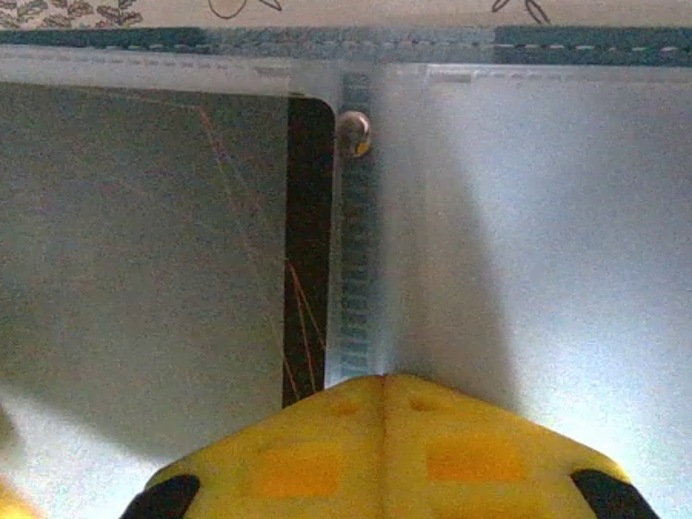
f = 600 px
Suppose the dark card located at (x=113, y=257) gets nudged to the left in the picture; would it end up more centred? no
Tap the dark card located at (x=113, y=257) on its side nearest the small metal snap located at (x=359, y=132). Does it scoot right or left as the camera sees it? left
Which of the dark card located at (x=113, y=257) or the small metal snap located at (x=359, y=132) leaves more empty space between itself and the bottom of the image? the small metal snap
